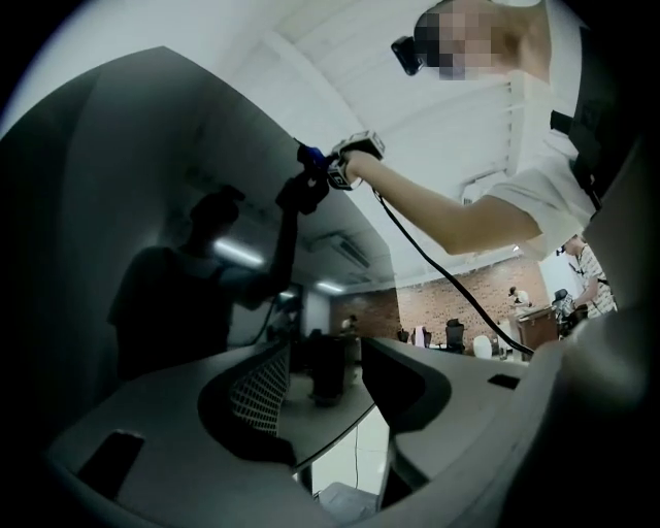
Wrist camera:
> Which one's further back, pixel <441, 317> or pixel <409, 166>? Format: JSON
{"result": "pixel <441, 317>"}
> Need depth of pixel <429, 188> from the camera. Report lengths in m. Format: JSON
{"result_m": 1.85}
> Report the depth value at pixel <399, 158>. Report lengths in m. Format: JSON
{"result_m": 1.51}
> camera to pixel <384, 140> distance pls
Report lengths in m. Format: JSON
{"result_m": 1.33}
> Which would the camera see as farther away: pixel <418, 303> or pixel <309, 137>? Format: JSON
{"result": "pixel <418, 303>"}
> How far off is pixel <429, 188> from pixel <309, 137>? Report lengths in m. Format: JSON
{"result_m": 1.70}
